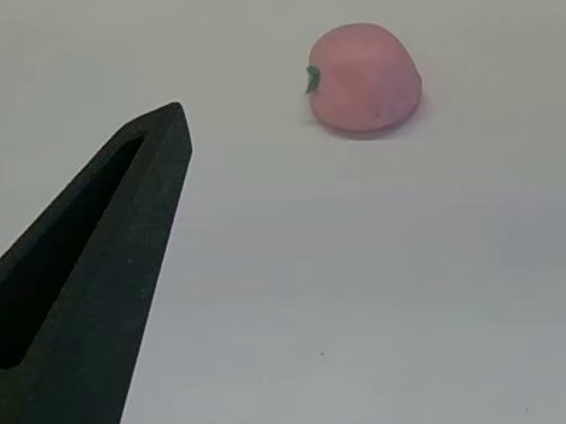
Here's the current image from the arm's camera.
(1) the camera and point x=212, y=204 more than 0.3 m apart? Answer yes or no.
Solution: Yes.
